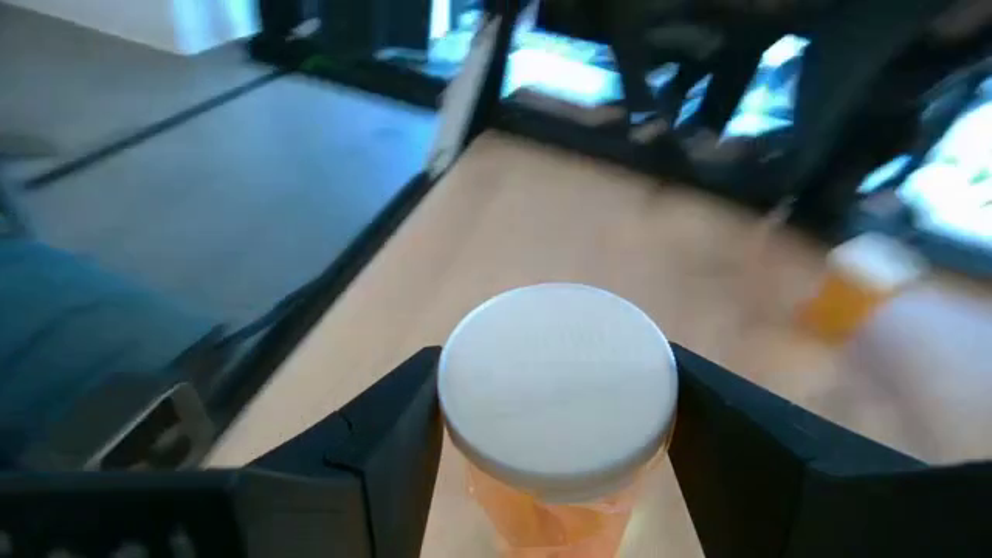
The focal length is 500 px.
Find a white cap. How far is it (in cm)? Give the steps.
Position in the image: (560, 377)
Edge pixels: (452, 335), (663, 440)
Size in pixels = sqrt((663 - 452)^2 + (440 - 335)^2) = 236 px
Physical size: about 4.3 cm
Depth = focal length * physical size / size in pixels = 500 * 4.3 / 236 = 9.1 cm
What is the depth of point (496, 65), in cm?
48.8
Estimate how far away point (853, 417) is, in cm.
31.3
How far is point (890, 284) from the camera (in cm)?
33.1
